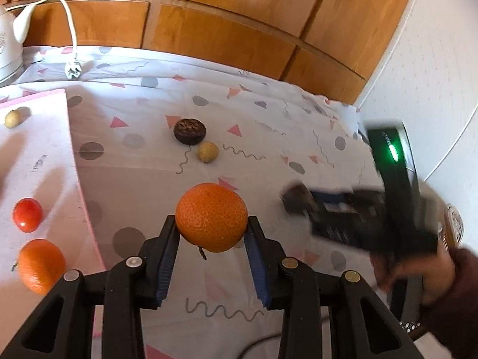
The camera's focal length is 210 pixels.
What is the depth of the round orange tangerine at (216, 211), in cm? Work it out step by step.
Physical span ≈ 3.5 cm
Opposite edges: (187, 241), (236, 193)
Span in the image = √((236 − 187)² + (241 − 193)²) = 69 px
Distance from the camera = focal length × physical span / span in the image = 210 × 3.5 / 69 = 10.7 cm
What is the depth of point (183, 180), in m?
0.24
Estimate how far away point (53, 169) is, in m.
0.18
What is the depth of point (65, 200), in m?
0.17
